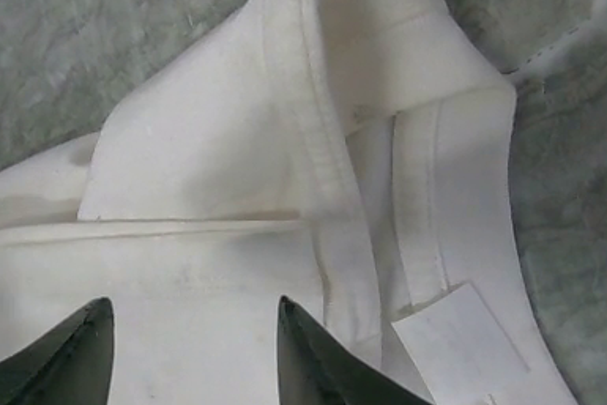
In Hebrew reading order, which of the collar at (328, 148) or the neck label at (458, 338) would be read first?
the neck label

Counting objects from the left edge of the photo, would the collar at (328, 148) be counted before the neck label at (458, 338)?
yes

